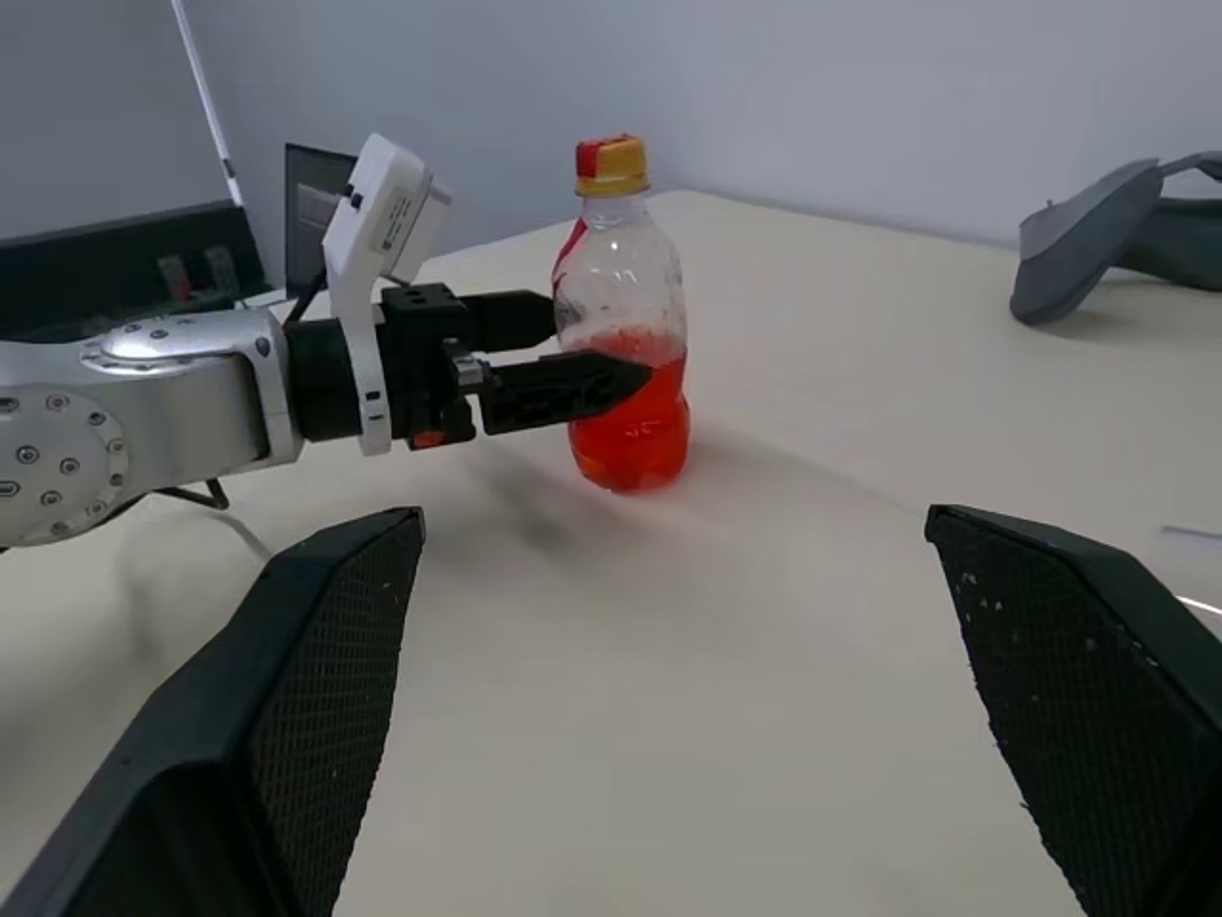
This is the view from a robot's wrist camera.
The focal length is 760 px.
quick one: x, y, z of the bottle from the camera in cm? axes x right, y forward, z up. Answer: (0.7, 31.3, 7.5)
